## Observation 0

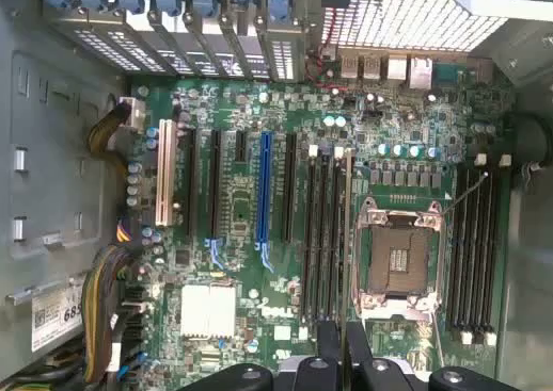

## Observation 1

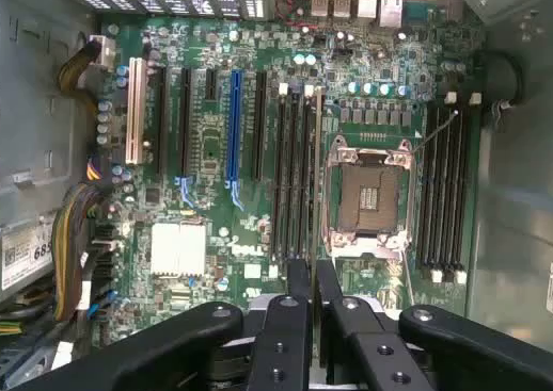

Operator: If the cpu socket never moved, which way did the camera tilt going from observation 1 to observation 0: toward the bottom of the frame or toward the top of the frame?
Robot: Toward the top of the frame.
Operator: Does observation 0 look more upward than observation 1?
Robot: Yes.
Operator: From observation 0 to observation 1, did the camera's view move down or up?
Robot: Down.
